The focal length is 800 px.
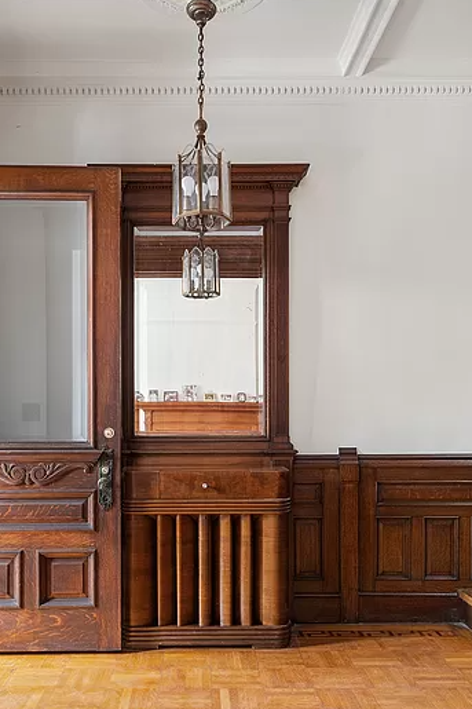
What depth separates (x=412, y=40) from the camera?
384 centimetres

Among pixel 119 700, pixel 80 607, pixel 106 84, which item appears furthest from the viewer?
pixel 106 84

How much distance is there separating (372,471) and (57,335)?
1.68 m

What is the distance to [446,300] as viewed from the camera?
13.4 feet

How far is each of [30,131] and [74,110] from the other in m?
0.24

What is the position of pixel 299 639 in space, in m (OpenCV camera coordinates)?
(0.30, 1.33, 3.65)

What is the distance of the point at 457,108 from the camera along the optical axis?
13.6ft

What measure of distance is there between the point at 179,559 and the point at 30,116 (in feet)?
7.59

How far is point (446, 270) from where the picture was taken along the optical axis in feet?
13.4

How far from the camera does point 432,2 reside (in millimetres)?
3468

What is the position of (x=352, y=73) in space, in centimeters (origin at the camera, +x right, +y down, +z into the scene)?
(57, -138, 406)

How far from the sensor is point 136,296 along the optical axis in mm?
3970

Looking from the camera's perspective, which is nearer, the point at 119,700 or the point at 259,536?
the point at 119,700

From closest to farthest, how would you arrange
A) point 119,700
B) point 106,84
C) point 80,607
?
point 119,700, point 80,607, point 106,84

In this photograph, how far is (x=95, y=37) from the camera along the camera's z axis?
376cm

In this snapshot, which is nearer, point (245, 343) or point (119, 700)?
point (119, 700)

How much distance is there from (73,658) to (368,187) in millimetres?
2653

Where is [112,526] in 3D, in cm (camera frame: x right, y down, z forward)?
(-55, 76, 346)

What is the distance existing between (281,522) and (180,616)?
2.05 feet

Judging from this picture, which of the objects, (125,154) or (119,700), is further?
(125,154)

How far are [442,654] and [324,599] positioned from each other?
69 cm

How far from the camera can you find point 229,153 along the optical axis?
408 centimetres

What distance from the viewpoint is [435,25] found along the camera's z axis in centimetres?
370
